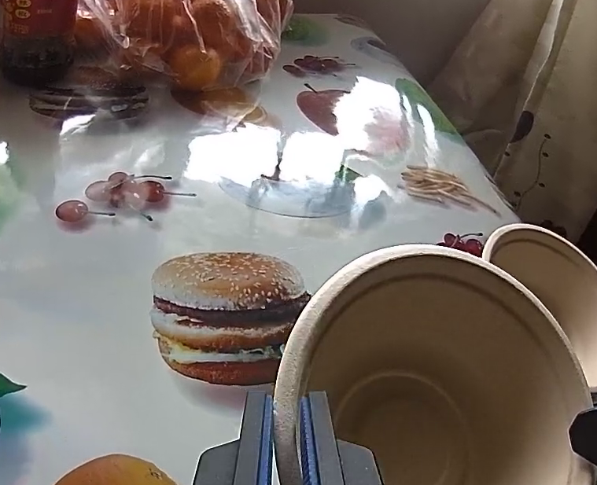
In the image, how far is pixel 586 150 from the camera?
511 millimetres

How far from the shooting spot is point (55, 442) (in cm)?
17.6

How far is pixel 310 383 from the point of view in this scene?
0.488 feet

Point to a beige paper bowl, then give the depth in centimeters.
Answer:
(442,393), 18.9 centimeters

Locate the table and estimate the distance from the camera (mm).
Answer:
(49,259), 233 mm

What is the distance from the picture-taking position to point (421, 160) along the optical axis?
1.372 ft

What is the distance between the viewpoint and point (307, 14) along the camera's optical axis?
575 mm

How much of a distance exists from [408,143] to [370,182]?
3.17 inches

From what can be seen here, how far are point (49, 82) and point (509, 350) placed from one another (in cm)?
35.9

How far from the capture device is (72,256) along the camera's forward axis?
0.787 feet

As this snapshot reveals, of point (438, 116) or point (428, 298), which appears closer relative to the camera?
point (428, 298)

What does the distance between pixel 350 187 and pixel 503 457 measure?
0.779ft

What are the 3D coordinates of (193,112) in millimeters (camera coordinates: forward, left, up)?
(362, 80, 103)

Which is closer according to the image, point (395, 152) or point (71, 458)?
point (71, 458)

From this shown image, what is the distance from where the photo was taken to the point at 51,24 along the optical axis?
0.969 ft

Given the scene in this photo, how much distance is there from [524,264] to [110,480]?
29.9 cm

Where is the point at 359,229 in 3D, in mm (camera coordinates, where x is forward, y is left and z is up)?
(336, -42, 10)

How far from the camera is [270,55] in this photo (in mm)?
408

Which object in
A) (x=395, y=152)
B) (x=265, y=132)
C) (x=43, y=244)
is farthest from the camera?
(x=395, y=152)
